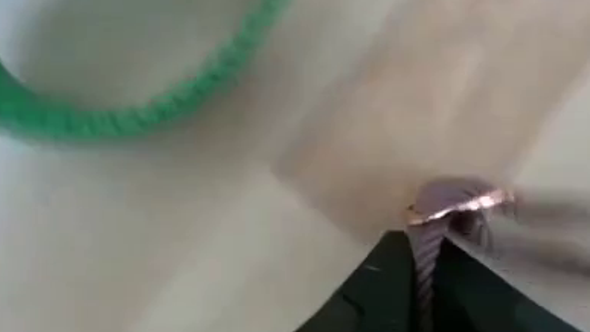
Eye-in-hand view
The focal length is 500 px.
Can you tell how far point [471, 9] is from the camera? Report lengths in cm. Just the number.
11.6
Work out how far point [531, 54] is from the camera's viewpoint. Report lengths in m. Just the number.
0.116
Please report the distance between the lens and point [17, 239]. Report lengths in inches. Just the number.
4.6
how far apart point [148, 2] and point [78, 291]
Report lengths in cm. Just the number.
6.6
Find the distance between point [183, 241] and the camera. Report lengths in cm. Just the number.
11.6
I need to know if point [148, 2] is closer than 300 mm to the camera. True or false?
true
